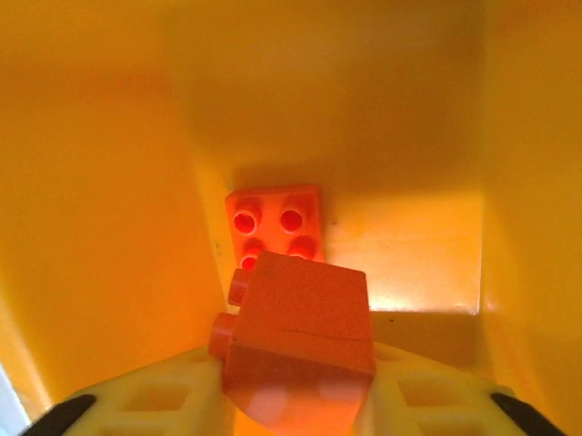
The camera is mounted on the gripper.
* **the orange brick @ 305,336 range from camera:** 0.074 m
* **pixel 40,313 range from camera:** 0.078 m
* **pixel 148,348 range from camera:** 0.107 m
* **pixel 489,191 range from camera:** 0.112 m
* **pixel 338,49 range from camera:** 0.109 m
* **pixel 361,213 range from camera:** 0.125 m
